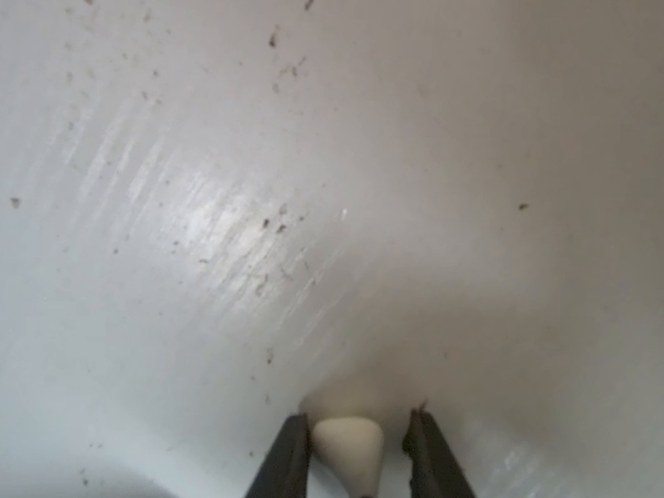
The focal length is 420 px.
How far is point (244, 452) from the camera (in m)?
0.100
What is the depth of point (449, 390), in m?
0.095
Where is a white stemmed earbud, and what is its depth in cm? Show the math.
Location: (349, 440)
Edge pixels: (337, 477), (382, 446)
Size in pixels = √((382 − 337)² + (477 − 446)²) = 55 px
Physical size ≈ 1.2 cm
Distance = focal length × physical size ÷ size in pixels = 420 × 1.2 ÷ 55 = 9.2 cm
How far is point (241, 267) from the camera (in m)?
0.090
